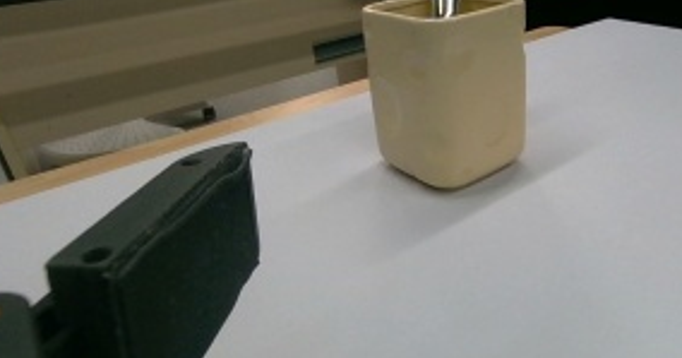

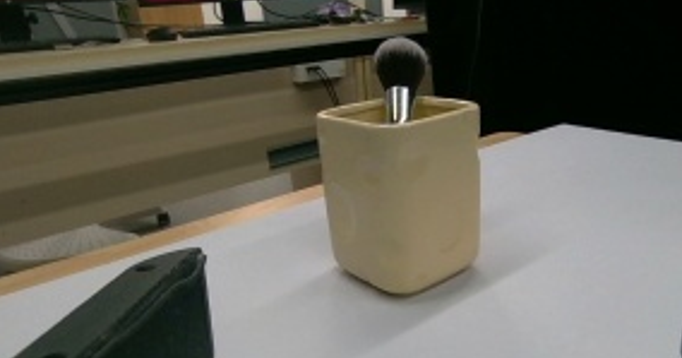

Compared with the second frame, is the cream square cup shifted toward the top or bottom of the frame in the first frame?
top

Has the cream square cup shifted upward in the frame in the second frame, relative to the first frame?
no

